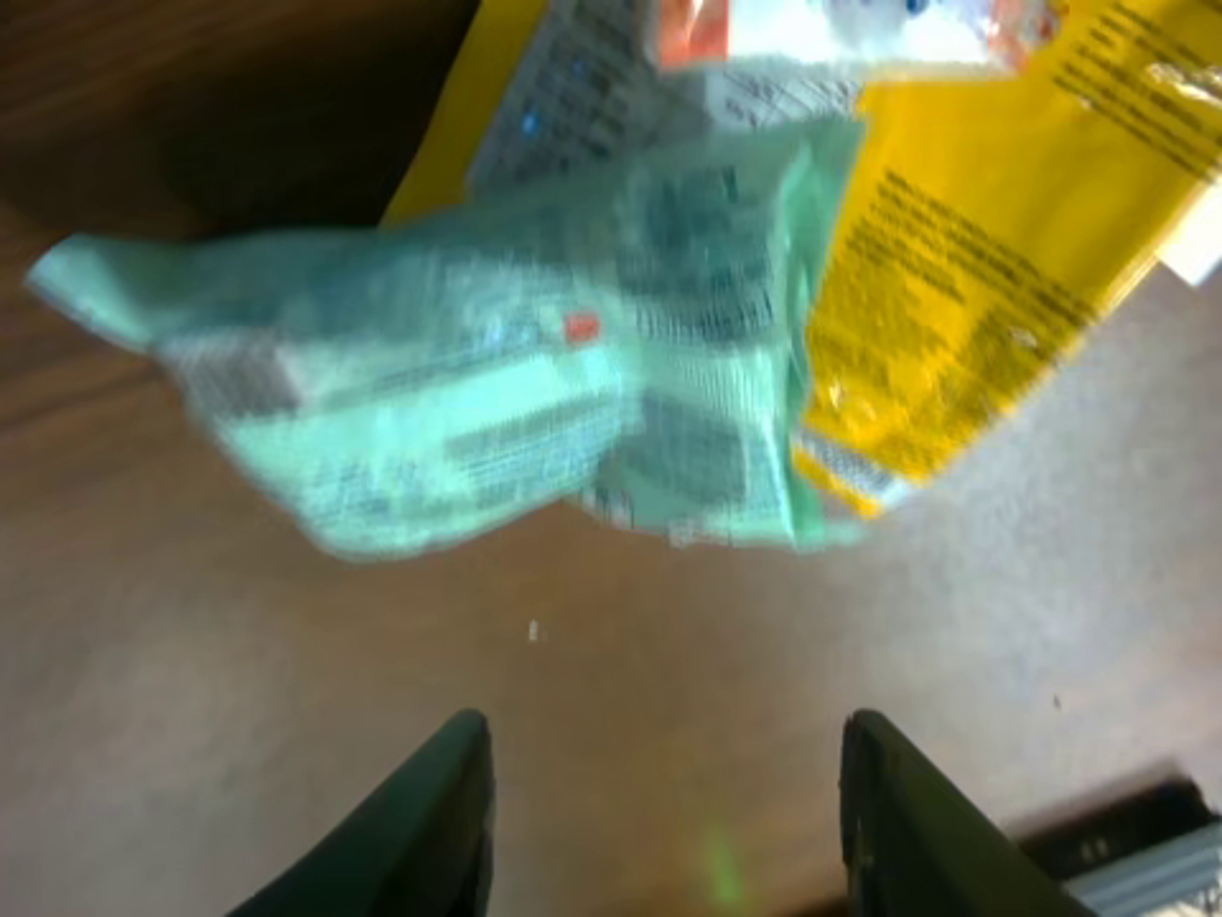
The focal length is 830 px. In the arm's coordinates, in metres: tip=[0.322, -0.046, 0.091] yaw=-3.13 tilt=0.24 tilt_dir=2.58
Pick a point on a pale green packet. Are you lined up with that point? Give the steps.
Pale green packet: at (500, 357)
Going straight down, the gripper lands at: (585, 472)
Offset right in the image ≈ -0.013 m
Offset up in the image ≈ 0.026 m
Image right, in the arm's axes = (cos(yaw), sin(yaw)) = (cos(-3.13), sin(-3.13)) = (-1.000, -0.012)
Image up, in the arm's axes = (-sin(yaw), cos(yaw)) = (0.012, -1.000)
Move = offset right · image right + offset up · image up = -0.013 · (-1.000, -0.012) + 0.026 · (0.012, -1.000) = (0.013, -0.026) m
Target = tip + move = (0.322, -0.046) + (0.013, -0.026) = (0.335, -0.072) m
Distance to move = √(0.013² + (-0.026)²) = 0.029 m
Lined up (within 0.02 m)? 0.029 ≥ 0.02, so no
